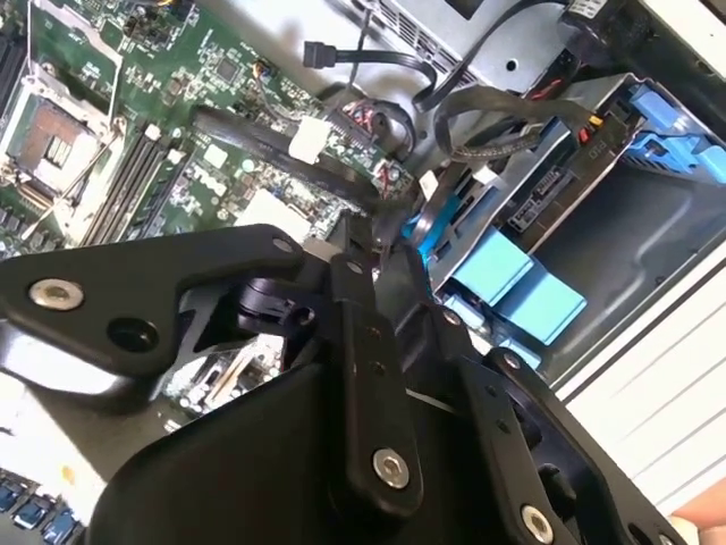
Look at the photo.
depth from camera, the white tag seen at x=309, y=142 vs the green motherboard seen at x=104, y=164: closer
Toward the small black connector seen at x=321, y=56, the green motherboard seen at x=104, y=164 needs a camera-frame move of 161 mm right, 49 mm up and 58 mm back.
Considering only the image's vertical axis, the way the white tag lies from the small black connector is down.
In this photo, the way the white tag must go, left or right, to reach the green motherboard seen at x=104, y=164 is left.
